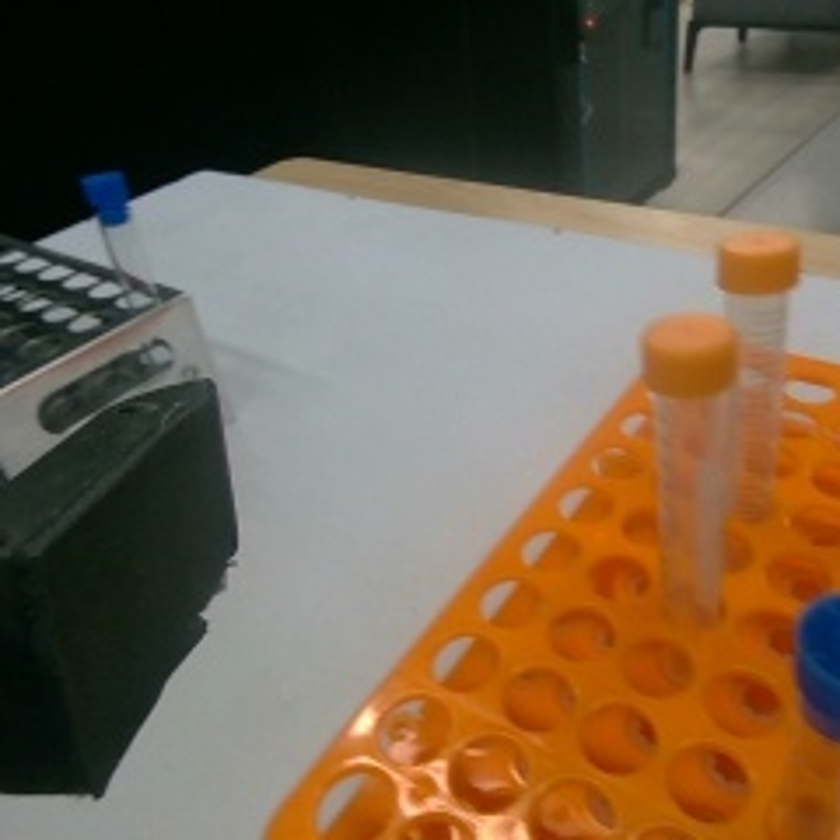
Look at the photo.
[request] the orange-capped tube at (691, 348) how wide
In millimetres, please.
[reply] 17mm
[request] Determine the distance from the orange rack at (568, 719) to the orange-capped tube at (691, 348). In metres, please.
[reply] 0.095m
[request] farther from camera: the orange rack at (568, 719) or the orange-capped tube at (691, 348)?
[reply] the orange rack
